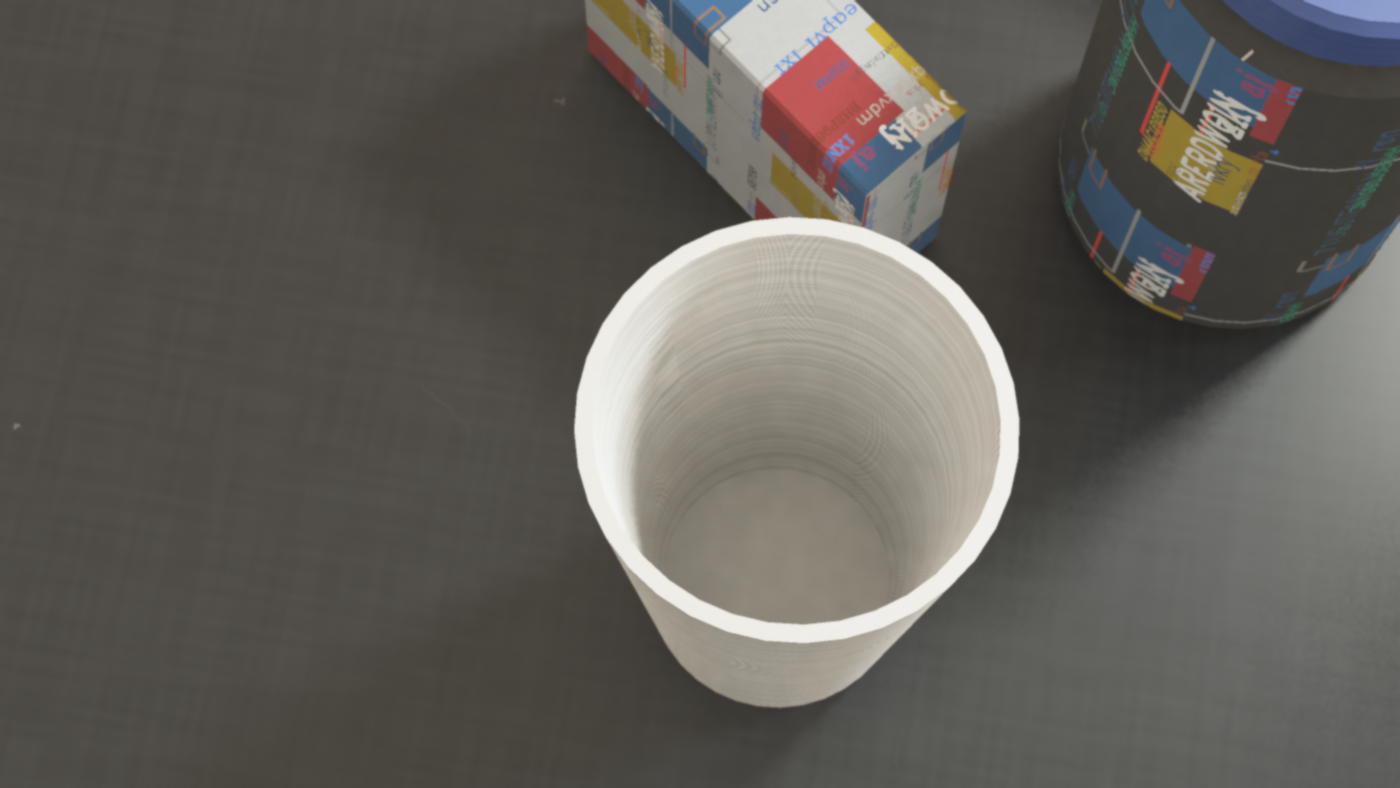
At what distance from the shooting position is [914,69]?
537mm

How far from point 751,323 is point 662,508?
0.198 feet

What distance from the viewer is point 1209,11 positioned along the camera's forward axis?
476mm

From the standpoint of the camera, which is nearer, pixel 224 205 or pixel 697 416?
pixel 697 416

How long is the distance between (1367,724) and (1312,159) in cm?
13.4

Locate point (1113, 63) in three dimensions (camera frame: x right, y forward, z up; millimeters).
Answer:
(79, 528, 63)

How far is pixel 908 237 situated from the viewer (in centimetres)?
58.2

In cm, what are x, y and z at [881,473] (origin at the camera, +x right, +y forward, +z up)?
(3.7, 55.6, -1.6)

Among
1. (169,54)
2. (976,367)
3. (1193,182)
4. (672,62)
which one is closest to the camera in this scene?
(976,367)

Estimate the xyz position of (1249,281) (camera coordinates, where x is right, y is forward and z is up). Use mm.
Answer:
(112, 562, 23)

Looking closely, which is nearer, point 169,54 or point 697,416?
point 697,416

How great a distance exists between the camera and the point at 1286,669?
573 millimetres

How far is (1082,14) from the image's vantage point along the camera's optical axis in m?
0.618

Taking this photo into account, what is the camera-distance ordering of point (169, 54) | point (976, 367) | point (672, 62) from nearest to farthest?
point (976, 367) → point (672, 62) → point (169, 54)

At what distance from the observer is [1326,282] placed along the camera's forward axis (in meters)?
0.571

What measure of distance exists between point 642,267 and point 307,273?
7.3 cm

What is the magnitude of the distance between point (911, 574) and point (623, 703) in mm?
69

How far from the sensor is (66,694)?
0.570m

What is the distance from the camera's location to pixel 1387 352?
594 millimetres

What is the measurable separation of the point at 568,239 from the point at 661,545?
76mm

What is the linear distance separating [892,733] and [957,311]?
12.5cm

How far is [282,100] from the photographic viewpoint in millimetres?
611

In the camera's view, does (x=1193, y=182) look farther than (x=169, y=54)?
No
